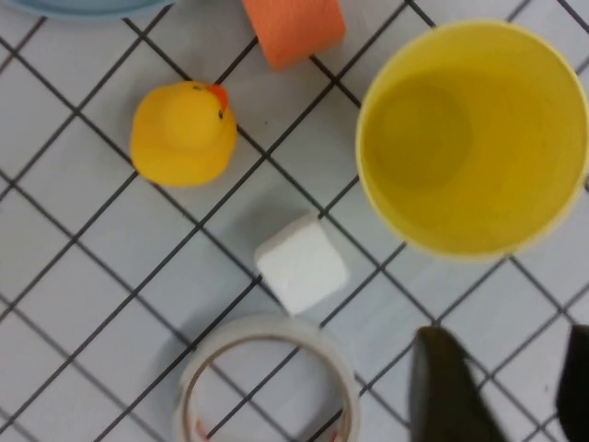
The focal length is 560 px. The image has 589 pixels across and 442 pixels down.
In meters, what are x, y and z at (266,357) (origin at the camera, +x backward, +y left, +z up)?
(-0.286, 0.015, -0.067)

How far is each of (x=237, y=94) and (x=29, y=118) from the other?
0.10 metres

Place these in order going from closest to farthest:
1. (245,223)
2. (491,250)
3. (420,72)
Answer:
(491,250)
(420,72)
(245,223)

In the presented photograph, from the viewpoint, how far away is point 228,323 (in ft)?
0.93

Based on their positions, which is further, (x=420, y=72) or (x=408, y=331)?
(x=408, y=331)

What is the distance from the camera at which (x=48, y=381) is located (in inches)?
11.41

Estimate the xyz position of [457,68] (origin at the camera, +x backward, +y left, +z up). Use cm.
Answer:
(-24.4, -7.0, 6.8)

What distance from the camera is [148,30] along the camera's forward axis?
26.6cm

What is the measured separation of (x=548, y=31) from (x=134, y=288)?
0.23m

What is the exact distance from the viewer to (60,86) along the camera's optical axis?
270 millimetres

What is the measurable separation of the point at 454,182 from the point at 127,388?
0.633ft

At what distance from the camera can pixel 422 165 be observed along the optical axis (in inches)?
10.48

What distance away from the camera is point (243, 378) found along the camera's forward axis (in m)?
0.29

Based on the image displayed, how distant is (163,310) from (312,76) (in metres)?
0.14

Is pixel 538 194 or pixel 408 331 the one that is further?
pixel 408 331

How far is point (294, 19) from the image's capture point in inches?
9.11

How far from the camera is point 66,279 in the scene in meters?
0.28

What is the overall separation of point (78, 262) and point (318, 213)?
0.12m

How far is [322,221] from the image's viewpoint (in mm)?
276

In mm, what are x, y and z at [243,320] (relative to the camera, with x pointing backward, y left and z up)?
(-276, 26, -47)

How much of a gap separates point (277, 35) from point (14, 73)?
0.13m

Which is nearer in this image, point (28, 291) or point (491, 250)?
point (491, 250)

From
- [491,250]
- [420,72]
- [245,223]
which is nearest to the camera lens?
[491,250]
